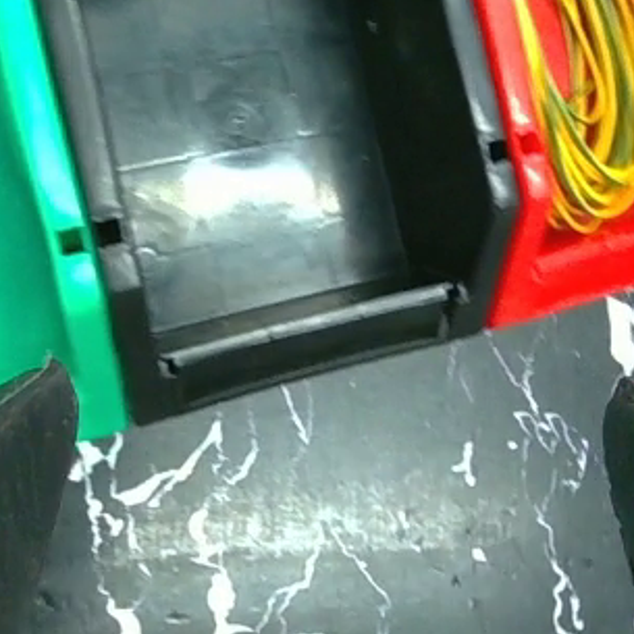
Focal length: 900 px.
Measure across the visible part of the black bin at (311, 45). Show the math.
Real size ~ 11.8 cm
Edge pixels: (62, 103), (473, 9)
Size in pixels = sqrt((473 - 62)**2 + (103 - 9)**2) = 422 px
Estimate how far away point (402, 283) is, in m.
0.326
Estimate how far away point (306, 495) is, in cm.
32.2
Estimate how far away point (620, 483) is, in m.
0.142
